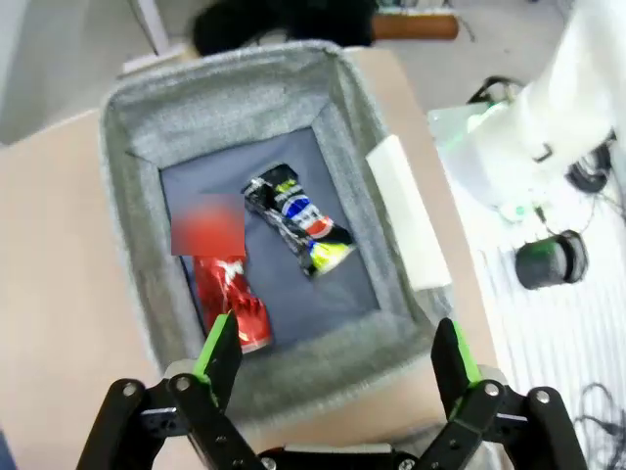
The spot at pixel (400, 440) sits 0.312m from the camera.
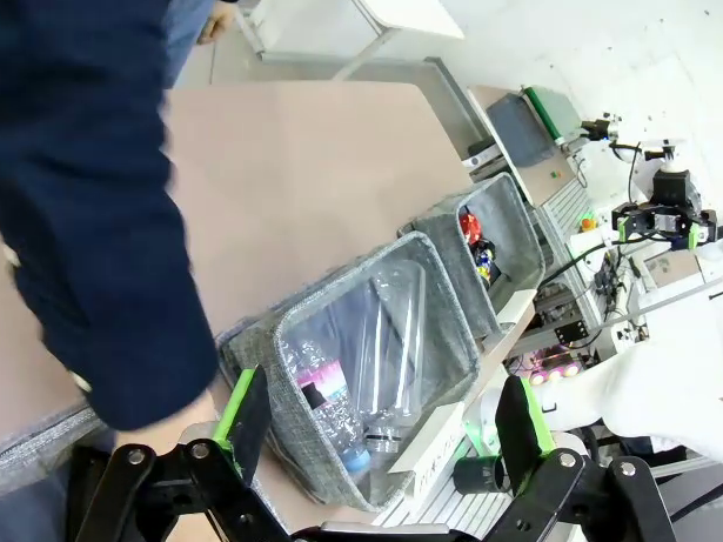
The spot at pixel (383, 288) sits 0.571m from the camera.
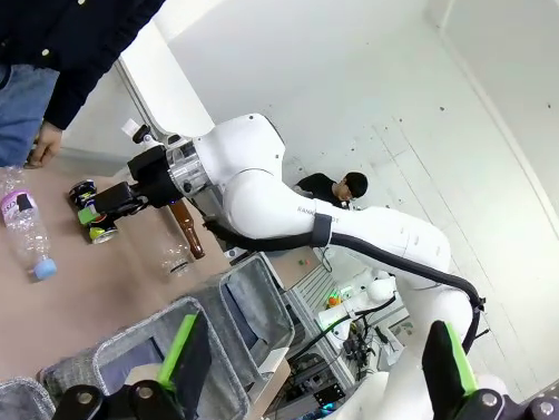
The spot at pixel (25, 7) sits 0.457m from the camera.
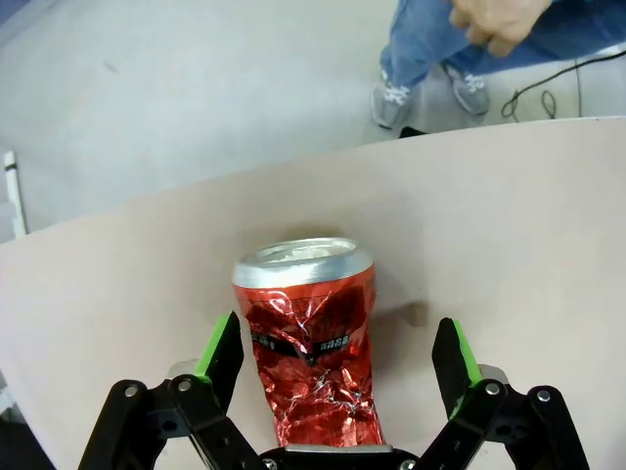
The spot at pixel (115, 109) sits 0.916m from the camera.
